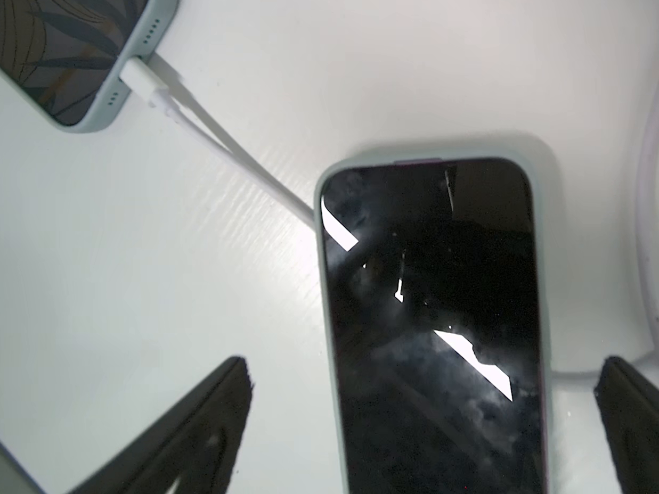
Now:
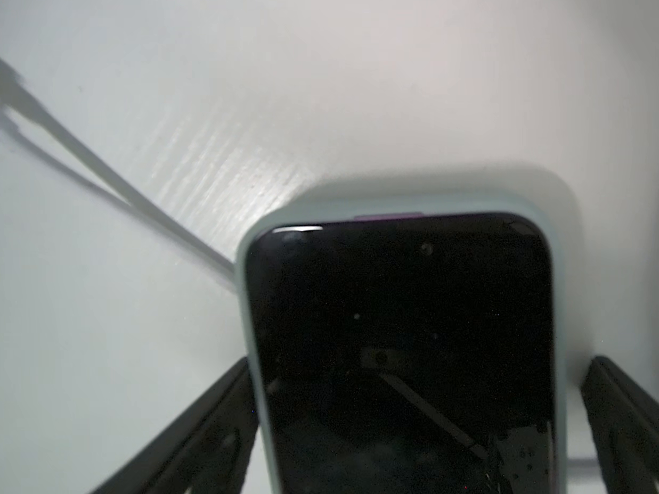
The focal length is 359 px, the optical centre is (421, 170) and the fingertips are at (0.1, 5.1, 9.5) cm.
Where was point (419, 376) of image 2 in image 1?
[438, 281]
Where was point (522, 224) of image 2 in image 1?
[509, 165]
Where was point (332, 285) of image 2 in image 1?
[377, 212]
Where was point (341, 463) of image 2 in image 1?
[380, 353]
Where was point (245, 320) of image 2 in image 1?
[318, 239]
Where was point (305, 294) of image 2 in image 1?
[359, 219]
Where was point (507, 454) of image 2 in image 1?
[503, 354]
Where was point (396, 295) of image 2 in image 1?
[422, 219]
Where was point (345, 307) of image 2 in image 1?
[386, 228]
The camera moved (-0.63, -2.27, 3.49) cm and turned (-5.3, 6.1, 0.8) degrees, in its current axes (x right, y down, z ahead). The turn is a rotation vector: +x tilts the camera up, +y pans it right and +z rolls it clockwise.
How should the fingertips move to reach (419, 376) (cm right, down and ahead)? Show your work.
Same point in image 1: (438, 281)
Lens distortion: small
Corrected for the turn = (438, 281) rotated by (5.3, -6.1, -0.8) degrees = (401, 246)
Parallax in y = 246 - 376 = -130 px
Pixels from centre = 246 - 170 = 76 px
Depth = (focal length * move down - pixels from centre * move ahead) / parallax = (359 * (-2.27) - 76 * 3.49) / (-130) = (-814.93 - 265.24) / (-130) = -1080.17 / (-130) = 8.3 cm
Right of the camera: about -0.1 cm
Down from the camera: about 4.5 cm
Offset = (right, down, depth) - fingertips = (-0.1, 4.5, 8.3) - (0.1, 5.1, 9.5) = (-0.2, -0.6, -1.2) cm
Is that point where the fingertips would close? maybe
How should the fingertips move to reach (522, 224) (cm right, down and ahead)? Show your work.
Same point in image 1: (509, 165)
Lens distortion: small
Corrected for the turn = (509, 165) rotated by (5.3, -6.1, -0.8) degrees = (469, 131)
Parallax in y = 131 - 224 = -93 px
Pixels from centre = 131 - 170 = -39 px
Depth = (focal length * move down - pixels from centre * move ahead) / parallax = (359 * (-2.27) - (-39) * 3.49) / (-93) = (-814.93 - (-136.11)) / (-93) = -678.82 / (-93) = 7.3 cm
Right of the camera = (x - centre x) * depth / focal length = (522 - 421) * 7.3 / 359 = 2.1 cm
Down from the camera = (y - centre y) * depth / focal length = (224 - 170) * 7.3 / 359 = 1.1 cm
Offset = (right, down, depth) - fingertips = (2.1, 1.1, 7.3) - (0.1, 5.1, 9.5) = (2.0, -4.0, -2.2) cm
Is that point where the fingertips would close? no
